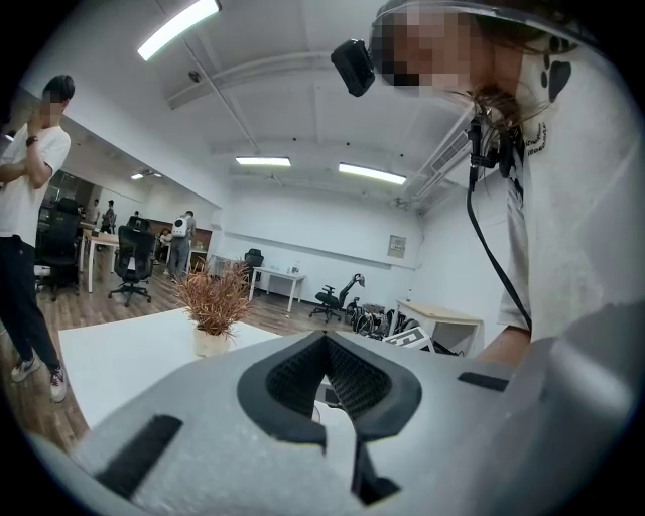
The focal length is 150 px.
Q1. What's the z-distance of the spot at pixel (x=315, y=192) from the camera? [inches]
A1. around 156.8 in

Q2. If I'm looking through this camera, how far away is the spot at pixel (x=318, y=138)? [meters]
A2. around 2.451 m

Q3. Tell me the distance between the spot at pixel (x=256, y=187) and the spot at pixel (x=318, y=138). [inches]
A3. around 102.7 in

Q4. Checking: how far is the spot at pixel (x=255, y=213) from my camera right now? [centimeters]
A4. around 413.9 cm

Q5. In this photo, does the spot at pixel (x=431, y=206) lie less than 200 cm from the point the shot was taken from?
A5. nope

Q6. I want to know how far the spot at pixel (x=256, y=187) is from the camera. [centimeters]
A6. around 418.6 cm

